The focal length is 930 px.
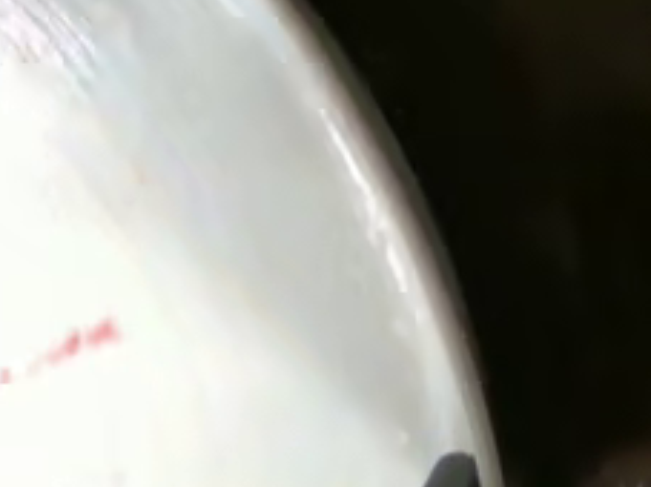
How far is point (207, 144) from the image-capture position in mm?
101

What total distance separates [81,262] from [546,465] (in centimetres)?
5.7

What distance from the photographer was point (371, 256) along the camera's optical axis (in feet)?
0.318

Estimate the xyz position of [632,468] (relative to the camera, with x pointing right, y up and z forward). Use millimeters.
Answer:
(32, -23, 94)

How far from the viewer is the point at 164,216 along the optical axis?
0.347 ft

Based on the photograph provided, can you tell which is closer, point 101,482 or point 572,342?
point 572,342

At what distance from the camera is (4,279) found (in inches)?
4.66

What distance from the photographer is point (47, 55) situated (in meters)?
0.105

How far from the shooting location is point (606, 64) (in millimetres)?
81

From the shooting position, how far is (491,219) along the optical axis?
91mm

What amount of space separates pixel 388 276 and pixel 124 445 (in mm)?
45

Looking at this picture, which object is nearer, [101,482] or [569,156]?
[569,156]

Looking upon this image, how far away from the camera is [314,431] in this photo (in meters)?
0.108

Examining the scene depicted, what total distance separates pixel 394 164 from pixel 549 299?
0.067 ft

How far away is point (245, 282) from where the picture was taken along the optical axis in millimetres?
104

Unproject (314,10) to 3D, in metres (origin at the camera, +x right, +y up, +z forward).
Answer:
(-0.001, 0.023, 0.091)

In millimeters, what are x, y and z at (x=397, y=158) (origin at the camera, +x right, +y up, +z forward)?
(7, 8, 92)

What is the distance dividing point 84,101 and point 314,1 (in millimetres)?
29

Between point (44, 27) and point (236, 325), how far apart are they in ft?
0.124

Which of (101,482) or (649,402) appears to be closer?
(649,402)
